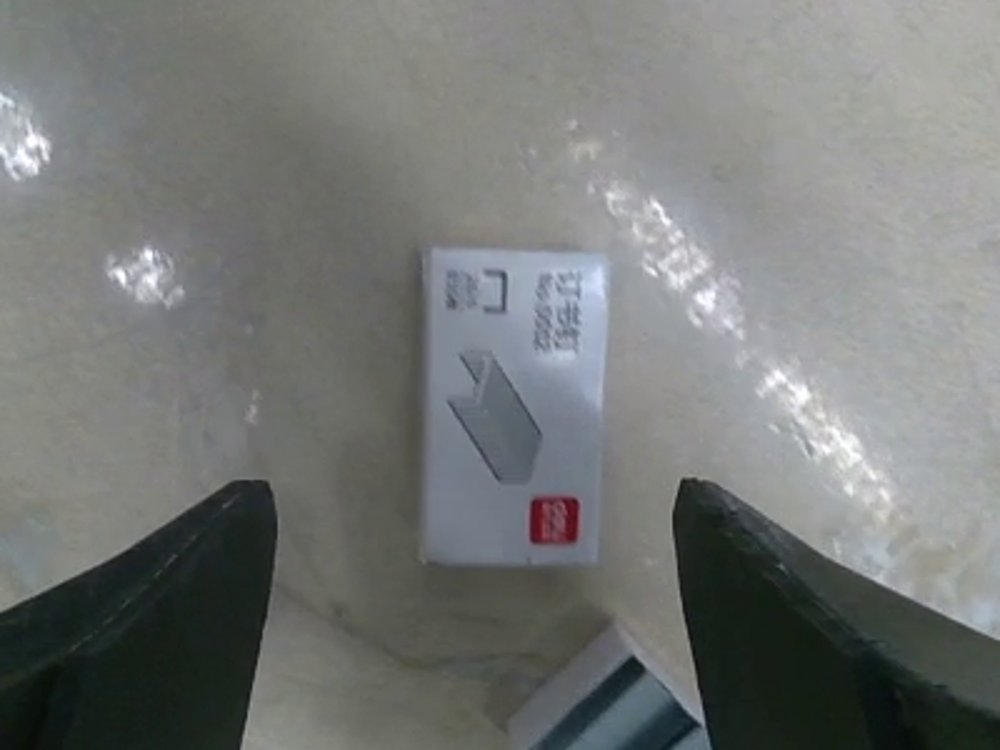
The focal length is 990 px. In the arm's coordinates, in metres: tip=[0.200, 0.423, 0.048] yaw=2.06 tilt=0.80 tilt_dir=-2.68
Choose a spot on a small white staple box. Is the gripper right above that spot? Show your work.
Small white staple box: at (516, 321)
Going straight down, the gripper lands at: (471, 482)
Offset right in the picture ≈ 0.008 m
Offset up in the picture ≈ 0.028 m
Picture right, in the arm's axes = (cos(yaw), sin(yaw)) = (cos(2.06), sin(2.06)) = (-0.470, 0.883)
Picture up, in the arm's axes = (-sin(yaw), cos(yaw)) = (-0.883, -0.470)
Move = offset right * picture right + offset up * picture up = 0.008 * (-0.470, 0.883) + 0.028 * (-0.883, -0.470) = (-0.028, -0.006) m
Goal = tip + move = (0.200, 0.423) + (-0.028, -0.006) = (0.172, 0.417) m
Distance to move = sqrt((-0.028)^2 + (-0.006)^2) = 0.029 m
Lined up (within 0.02 m)? 0.029 >= 0.02, so no
